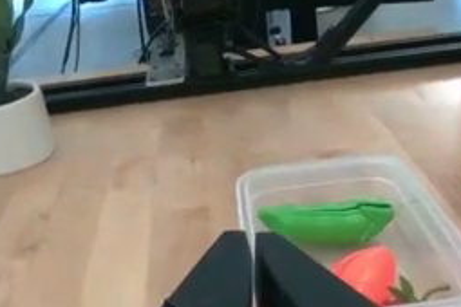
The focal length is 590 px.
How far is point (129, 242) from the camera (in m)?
0.46
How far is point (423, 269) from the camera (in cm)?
36.1
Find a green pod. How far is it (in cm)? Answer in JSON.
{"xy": [328, 224], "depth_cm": 41.0}
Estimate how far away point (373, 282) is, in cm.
33.4
